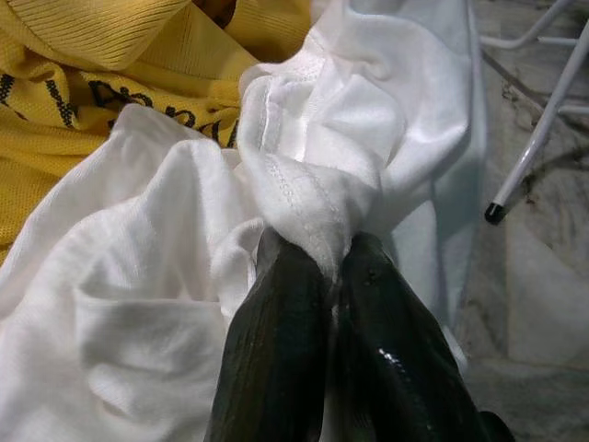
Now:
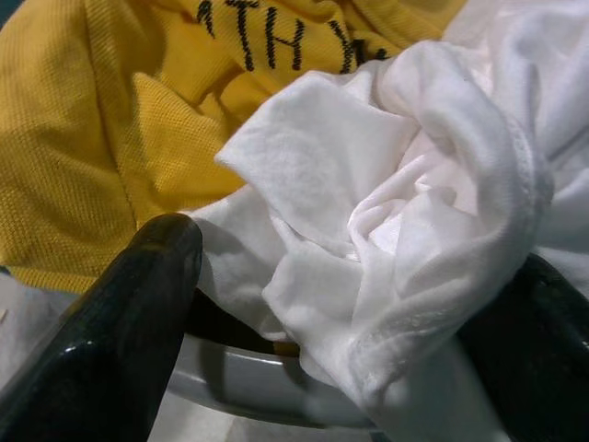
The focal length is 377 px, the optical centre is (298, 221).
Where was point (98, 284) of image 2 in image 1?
on the gripper
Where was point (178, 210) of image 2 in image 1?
out of view
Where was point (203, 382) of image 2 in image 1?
out of view
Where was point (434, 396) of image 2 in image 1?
out of view
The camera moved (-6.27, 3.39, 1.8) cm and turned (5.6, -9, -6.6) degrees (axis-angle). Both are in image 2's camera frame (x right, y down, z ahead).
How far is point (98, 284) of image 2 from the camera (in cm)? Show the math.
In image 1: it moves with the camera, so can't triangulate
Estimated depth: about 6.5 cm
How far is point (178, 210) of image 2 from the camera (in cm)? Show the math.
In image 1: out of view, so can't triangulate
Estimated depth: about 13.0 cm
